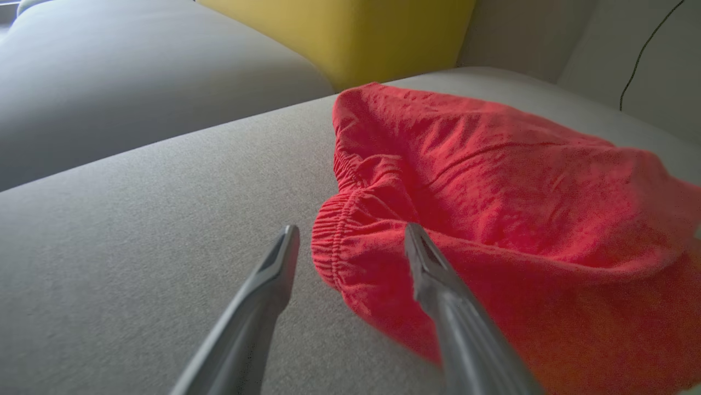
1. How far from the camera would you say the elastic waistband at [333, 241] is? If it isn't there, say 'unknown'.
around 12.6 centimetres
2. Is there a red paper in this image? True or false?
false
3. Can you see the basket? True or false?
false
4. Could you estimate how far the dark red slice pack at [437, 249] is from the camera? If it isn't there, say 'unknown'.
unknown
